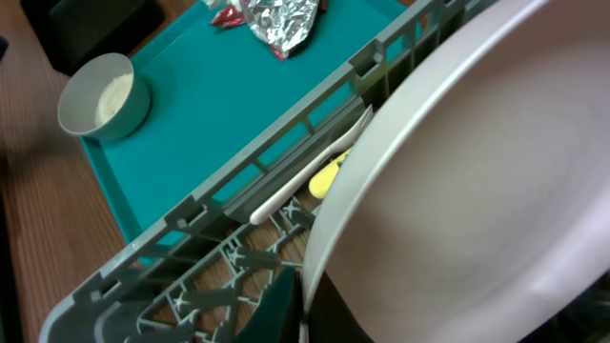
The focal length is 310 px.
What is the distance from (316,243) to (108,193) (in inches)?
15.22

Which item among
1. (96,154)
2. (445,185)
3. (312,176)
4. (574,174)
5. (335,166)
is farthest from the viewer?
(96,154)

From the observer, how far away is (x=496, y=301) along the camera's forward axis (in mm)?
166

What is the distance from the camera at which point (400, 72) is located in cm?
27.7

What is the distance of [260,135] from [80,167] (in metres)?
0.34

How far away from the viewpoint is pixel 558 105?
11.7 centimetres

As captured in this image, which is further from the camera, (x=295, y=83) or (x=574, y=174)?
(x=295, y=83)

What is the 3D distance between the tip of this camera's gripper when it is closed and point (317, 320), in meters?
0.03

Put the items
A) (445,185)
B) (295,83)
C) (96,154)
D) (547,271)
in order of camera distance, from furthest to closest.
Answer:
(96,154) → (295,83) → (547,271) → (445,185)

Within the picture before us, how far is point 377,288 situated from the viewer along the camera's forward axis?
133mm

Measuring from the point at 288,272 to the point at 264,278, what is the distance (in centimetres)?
23.1

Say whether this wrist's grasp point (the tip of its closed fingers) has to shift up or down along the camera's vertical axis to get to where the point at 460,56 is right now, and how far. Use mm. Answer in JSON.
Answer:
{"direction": "up", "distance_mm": 57}

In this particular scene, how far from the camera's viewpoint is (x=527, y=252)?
0.532 ft

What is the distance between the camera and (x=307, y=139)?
0.895ft

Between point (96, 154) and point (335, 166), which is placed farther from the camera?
point (96, 154)

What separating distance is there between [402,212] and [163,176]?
1.113 ft

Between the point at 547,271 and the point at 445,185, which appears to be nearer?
the point at 445,185

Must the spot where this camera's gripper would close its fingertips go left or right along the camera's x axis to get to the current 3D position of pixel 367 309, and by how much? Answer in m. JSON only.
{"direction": "right", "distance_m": 0.029}

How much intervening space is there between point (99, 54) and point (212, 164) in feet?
0.89

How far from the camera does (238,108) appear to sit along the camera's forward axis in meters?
0.39

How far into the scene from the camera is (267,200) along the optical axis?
0.29m

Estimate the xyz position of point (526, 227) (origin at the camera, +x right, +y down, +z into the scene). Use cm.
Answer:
(11.3, 2.9, 15.4)

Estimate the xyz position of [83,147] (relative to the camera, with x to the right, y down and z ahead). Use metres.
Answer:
(-0.295, -0.031, 0.413)

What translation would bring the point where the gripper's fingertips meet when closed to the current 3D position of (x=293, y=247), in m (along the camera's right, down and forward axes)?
(-0.009, 0.041, 0.211)

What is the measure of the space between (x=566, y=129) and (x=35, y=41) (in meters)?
0.78

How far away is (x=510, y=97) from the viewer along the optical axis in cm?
10.6

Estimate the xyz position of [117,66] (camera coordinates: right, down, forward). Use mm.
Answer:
(-263, -148, 437)
